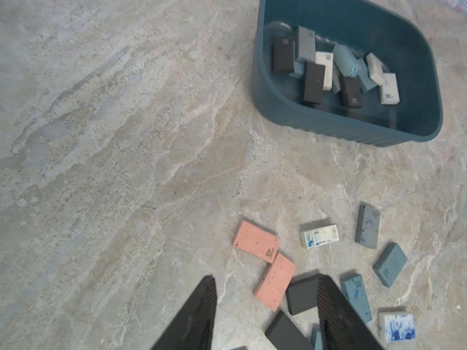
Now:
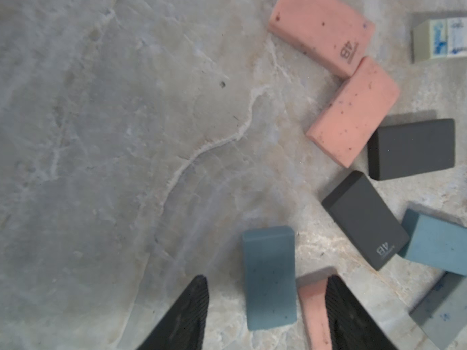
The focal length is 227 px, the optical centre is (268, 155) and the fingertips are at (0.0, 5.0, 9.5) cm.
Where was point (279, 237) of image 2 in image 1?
out of view
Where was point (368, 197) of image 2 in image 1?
[287, 327]
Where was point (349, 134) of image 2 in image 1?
[274, 293]
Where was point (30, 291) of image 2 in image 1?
out of view
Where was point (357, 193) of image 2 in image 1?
[281, 325]
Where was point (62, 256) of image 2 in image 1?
out of view
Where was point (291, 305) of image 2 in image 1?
out of view
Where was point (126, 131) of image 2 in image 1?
[162, 309]
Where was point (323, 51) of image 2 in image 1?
[258, 254]
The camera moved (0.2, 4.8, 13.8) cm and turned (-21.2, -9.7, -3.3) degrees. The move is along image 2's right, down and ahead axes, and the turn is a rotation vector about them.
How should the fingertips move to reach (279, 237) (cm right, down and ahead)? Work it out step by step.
Same point in image 1: out of view, so can't triangulate
Depth by eye ≈ 10.5 cm
Right of the camera ≈ 0.5 cm
Down from the camera ≈ 3.6 cm
From the fingertips = (right, down, depth) - fingertips = (0.5, 3.6, 10.5) - (0.0, 5.0, 9.5) = (0.5, -1.4, 1.0) cm
Is that point where the fingertips would close? no
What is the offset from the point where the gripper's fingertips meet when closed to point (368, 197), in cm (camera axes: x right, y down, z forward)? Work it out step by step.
Same point in image 1: (287, 327)
Lens distortion: small
With the camera's turn undone = (287, 327) rotated by (21.2, 9.7, 3.3) degrees = (314, 224)
Parallax in x = 314 - 368 = -54 px
Pixels from centre = 314 - 268 = 46 px
Depth = (focal length × move right - pixels from centre × move ahead) / parallax = (227 × 0.2 - 46 × 13.8) / (-54) = (45.4 - 634.8) / (-54) = -589.4 / (-54) = 10.9 cm
Right of the camera = (x - centre x) × depth / focal length = (368 - 268) × 10.9 / 227 = 4.8 cm
Down from the camera = (y - centre y) × depth / focal length = (197 - 155) × 10.9 / 227 = 2.0 cm
From the fingertips = (right, down, depth) - fingertips = (4.8, 2.0, 10.9) - (0.0, 5.0, 9.5) = (4.8, -3.0, 1.4) cm
Is that point where the fingertips would close? no
